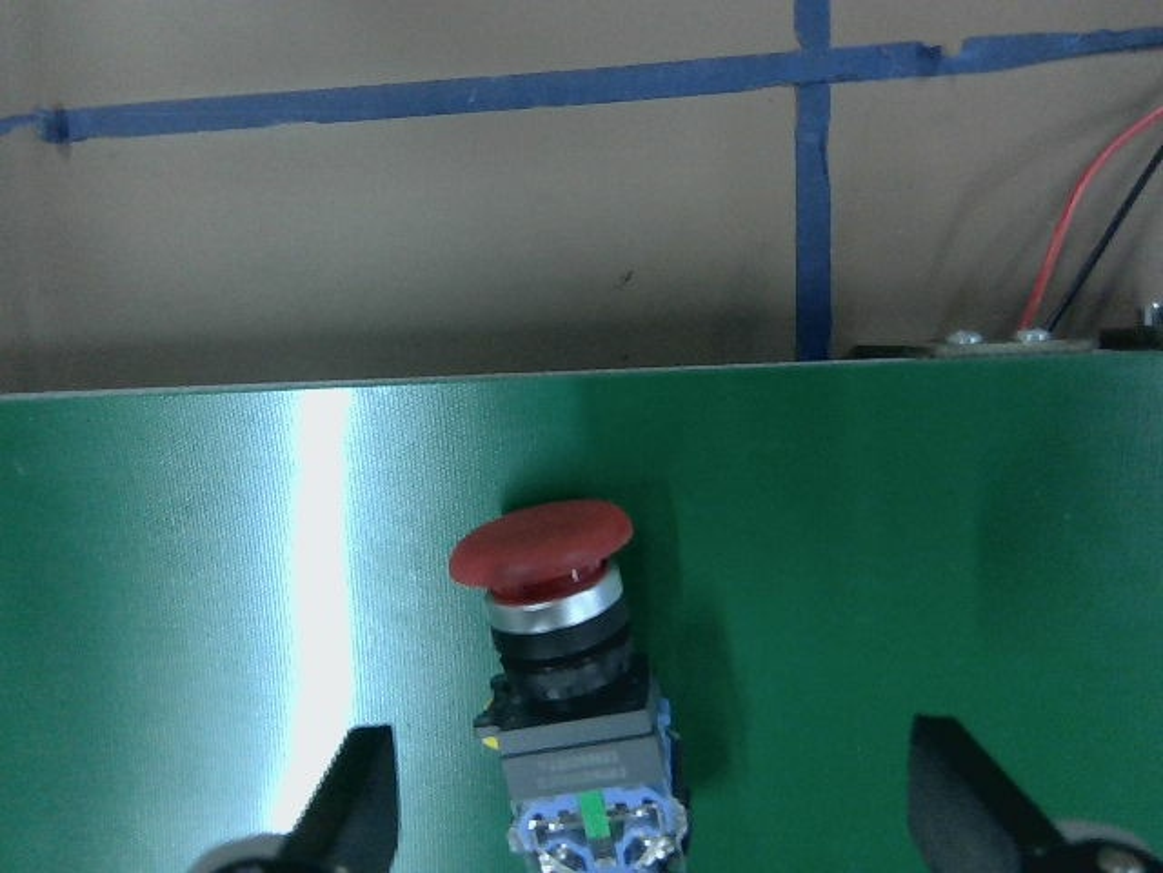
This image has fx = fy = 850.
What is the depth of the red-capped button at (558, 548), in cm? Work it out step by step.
Real size ≈ 4.0 cm
Edge pixels: (449, 571), (631, 534)
Apparent size = √((631 − 449)² + (571 − 534)²) = 186 px
Distance from the camera = focal length × real size / apparent size = 850 × 4.0 / 186 = 18.3 cm
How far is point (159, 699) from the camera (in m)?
0.211
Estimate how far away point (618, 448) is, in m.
0.193
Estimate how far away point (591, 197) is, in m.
0.256
